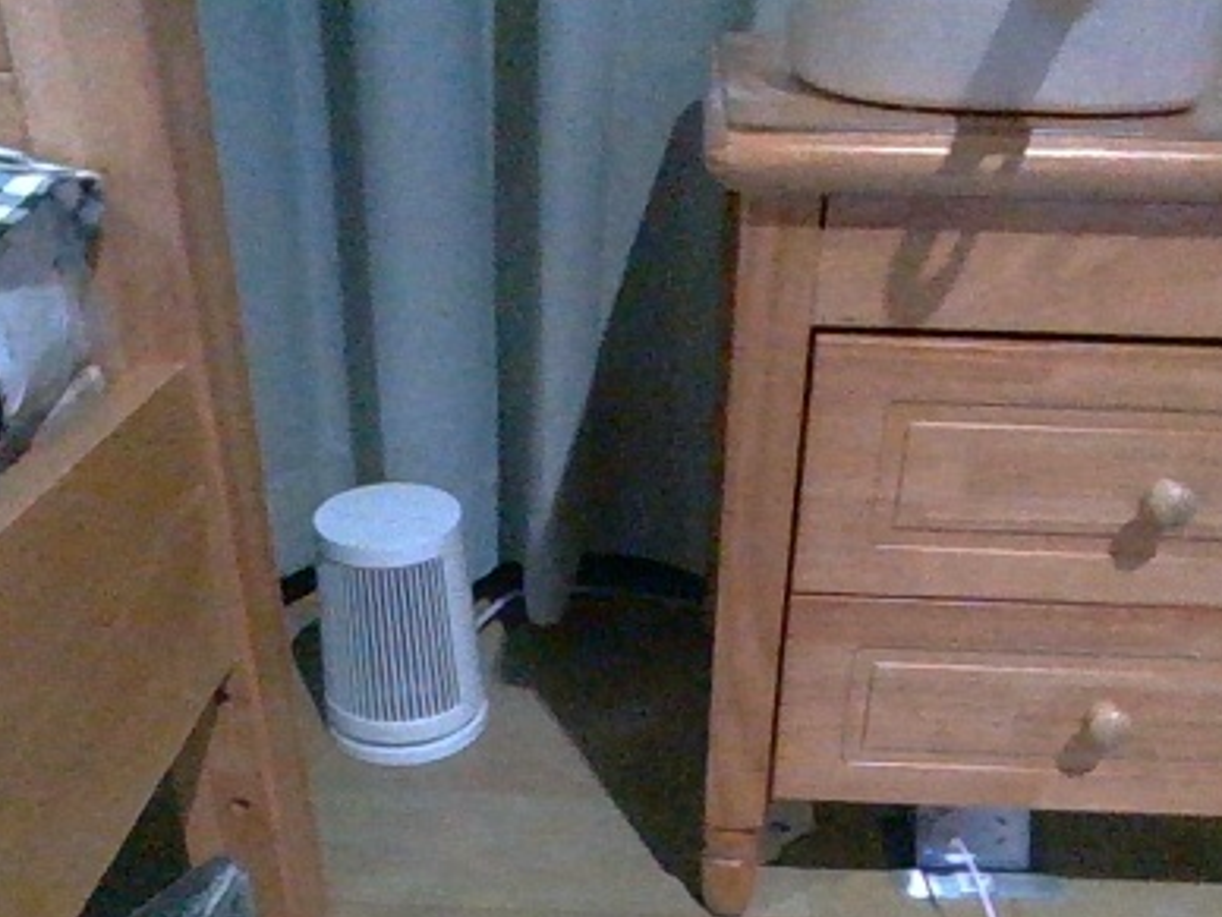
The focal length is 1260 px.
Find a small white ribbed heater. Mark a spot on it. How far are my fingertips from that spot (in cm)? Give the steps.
Where the fingertips would meet: at (748, 916), depth ≈ 10.2 cm
Small white ribbed heater: at (404, 688), depth ≈ 95.2 cm
Ahead = object depth − fingertip depth = 95.2 − 10.2 = 85.0 cm
Right of the fingertips ≈ -18.5 cm
Down from the fingertips ≈ 0.7 cm
Distance = √(ahead² + right² + down²) = √(85.0² + (-18.5)² + 0.7²) = 87.0 cm
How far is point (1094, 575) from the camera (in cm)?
69.3
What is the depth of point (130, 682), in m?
0.517
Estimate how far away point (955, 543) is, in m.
0.689
